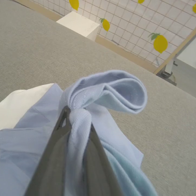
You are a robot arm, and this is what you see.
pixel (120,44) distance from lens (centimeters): 91.9
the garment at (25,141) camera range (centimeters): 20.4
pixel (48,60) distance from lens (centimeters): 33.2
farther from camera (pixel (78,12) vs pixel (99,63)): pixel (78,12)
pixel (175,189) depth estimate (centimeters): 26.6
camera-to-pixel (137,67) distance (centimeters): 42.9
